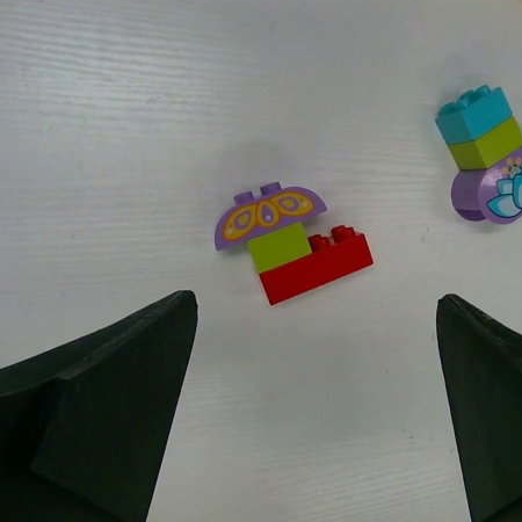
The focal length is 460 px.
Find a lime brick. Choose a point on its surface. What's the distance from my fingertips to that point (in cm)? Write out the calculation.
Where the fingertips would meet: at (312, 302), depth ≈ 14.9 cm
Lime brick: at (285, 244), depth ≈ 24.4 cm
Forward = object depth − fingertip depth = 24.4 − 14.9 = 9.5 cm
Right of the fingertips ≈ -1.8 cm
Down from the fingertips ≈ -2.0 cm
Straight-line distance = √(forward² + right² + down²) = √(9.5² + (-1.8)² + (-2.0)²) = 9.9 cm
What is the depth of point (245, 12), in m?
0.25
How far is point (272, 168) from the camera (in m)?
0.27
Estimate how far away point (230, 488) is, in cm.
28.4
